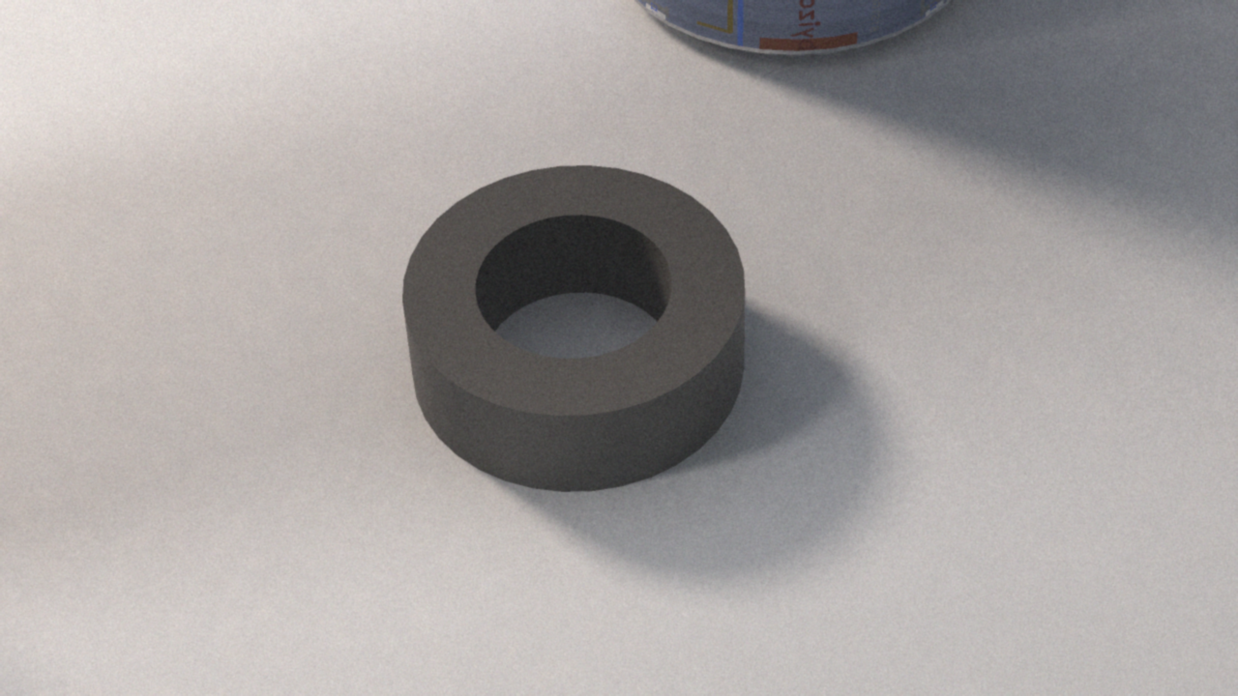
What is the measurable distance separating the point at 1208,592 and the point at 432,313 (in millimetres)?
129

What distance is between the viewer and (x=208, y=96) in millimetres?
468

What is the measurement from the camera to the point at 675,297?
405 mm

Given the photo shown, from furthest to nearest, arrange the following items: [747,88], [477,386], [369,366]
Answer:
1. [747,88]
2. [369,366]
3. [477,386]

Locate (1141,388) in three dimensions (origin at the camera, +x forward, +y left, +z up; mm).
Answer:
(415, -86, -7)

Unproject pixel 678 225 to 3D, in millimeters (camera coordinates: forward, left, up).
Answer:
(416, -10, 20)

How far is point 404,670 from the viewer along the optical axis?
381 mm

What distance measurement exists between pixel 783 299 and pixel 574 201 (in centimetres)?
4.0

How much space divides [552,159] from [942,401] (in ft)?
0.289

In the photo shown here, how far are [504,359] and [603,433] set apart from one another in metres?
0.020

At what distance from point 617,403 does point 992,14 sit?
134 millimetres

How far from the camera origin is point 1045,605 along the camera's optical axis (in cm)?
38.6

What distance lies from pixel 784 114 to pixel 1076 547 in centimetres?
10.9

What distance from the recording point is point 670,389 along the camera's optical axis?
392 mm

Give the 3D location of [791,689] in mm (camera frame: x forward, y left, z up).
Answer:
(377, -26, -51)

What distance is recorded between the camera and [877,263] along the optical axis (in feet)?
1.427

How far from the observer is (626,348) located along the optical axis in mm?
398

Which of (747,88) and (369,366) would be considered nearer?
(369,366)

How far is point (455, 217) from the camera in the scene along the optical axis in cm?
41.9

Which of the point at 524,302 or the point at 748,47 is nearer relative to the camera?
the point at 524,302

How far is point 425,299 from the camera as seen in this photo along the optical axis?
406 millimetres

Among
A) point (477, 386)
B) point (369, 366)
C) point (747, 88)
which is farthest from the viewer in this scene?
point (747, 88)
